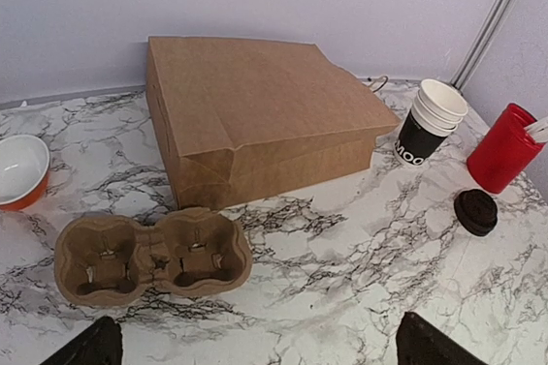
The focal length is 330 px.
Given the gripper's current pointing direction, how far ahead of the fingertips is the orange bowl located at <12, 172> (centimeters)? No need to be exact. around 27 centimeters
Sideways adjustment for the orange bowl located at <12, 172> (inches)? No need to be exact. 13 inches to the left
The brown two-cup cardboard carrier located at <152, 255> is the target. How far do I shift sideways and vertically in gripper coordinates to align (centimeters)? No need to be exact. 11 centimeters to the left, 13 centimeters down
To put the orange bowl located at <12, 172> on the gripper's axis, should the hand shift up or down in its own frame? down
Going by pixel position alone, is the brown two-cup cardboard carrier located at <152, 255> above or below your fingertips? above
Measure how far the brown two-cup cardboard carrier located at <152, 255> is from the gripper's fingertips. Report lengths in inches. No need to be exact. around 10 inches
